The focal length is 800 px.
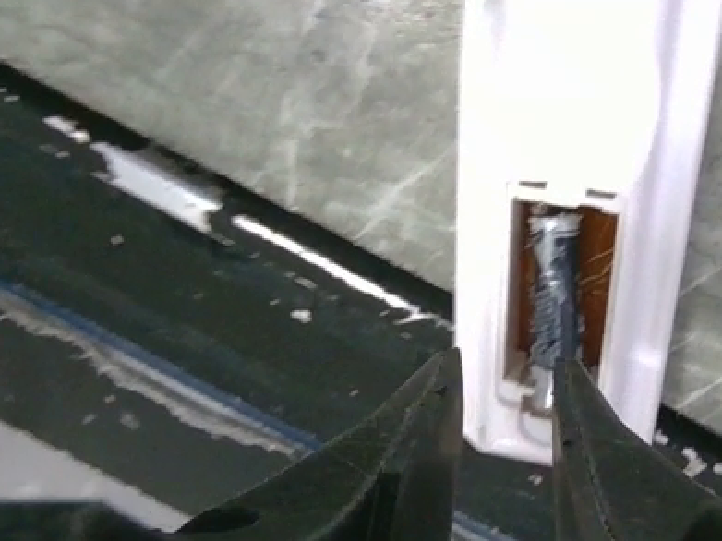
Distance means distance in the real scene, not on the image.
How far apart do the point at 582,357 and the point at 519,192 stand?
1.67 inches

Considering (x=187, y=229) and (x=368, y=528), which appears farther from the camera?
(x=187, y=229)

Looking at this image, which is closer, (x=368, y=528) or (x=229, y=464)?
(x=368, y=528)

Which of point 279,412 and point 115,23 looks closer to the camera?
point 115,23

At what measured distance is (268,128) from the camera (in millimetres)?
198

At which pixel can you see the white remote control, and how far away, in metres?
(597, 109), 0.142 metres

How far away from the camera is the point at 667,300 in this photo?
0.521 feet

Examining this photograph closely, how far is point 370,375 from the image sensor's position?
0.731 ft

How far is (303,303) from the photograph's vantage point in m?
0.220

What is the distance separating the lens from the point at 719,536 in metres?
0.030

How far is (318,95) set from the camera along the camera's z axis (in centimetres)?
18.8

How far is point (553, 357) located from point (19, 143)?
0.492 ft

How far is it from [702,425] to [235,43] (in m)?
0.145

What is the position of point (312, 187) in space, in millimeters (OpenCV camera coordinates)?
(-11, -20, 201)

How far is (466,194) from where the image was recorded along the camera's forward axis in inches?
6.54

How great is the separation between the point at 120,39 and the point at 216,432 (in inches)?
4.47

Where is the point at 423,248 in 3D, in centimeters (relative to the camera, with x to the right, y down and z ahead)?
(1.6, -0.5, 19.7)

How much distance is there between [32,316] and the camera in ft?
0.841
